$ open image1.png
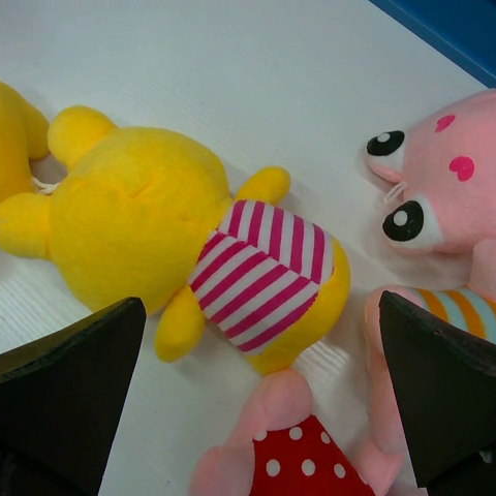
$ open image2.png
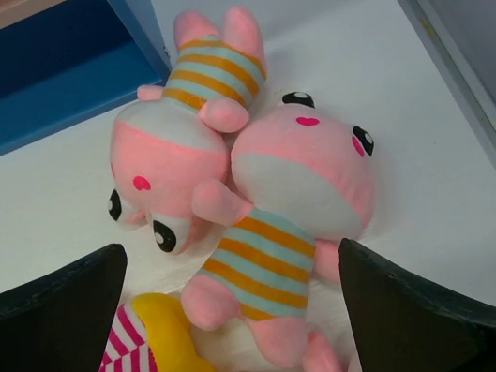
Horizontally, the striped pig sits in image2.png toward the left.
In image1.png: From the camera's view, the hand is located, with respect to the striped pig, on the left.
